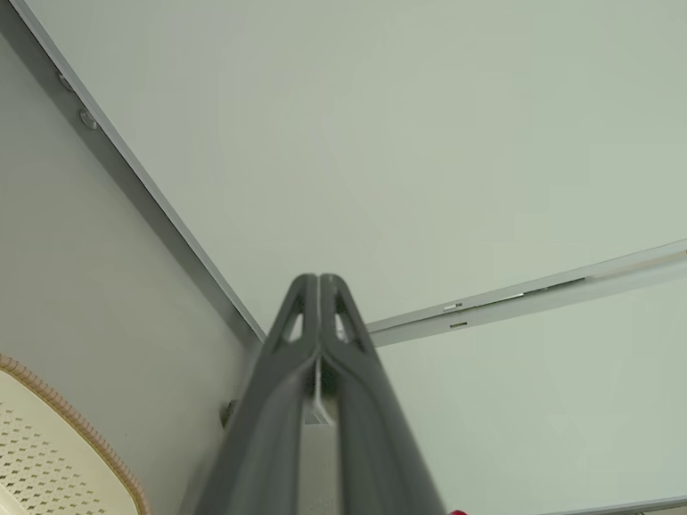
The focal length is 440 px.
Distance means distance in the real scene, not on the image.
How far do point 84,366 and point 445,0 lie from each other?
68.6cm

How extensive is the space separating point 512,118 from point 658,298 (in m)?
0.493

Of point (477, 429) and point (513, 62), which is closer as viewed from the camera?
point (513, 62)

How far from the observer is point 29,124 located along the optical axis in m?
0.601

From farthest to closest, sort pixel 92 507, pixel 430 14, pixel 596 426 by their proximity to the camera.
pixel 596 426
pixel 430 14
pixel 92 507

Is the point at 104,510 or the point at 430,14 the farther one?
the point at 430,14

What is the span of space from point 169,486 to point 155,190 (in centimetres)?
48.9

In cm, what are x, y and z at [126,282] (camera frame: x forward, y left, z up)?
(69.9, 36.2, -4.1)

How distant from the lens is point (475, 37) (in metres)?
0.592

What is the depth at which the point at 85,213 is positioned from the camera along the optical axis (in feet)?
2.160

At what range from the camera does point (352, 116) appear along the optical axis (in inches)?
25.81

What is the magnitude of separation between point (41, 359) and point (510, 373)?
909 millimetres

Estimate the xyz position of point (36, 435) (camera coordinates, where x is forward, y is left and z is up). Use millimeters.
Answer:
(392, 299, -174)

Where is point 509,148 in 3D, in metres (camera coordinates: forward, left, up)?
(0.689, -0.252, 0.166)

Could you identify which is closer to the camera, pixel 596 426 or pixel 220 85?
pixel 220 85

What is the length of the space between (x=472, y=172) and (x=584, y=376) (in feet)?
1.953

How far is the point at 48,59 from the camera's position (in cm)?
66.7

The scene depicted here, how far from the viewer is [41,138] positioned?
0.613 meters

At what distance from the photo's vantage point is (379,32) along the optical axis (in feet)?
1.924

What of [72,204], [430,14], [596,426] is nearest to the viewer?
[430,14]

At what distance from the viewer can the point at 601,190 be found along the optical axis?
732 millimetres

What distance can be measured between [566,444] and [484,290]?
0.606 metres

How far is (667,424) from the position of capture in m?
1.107
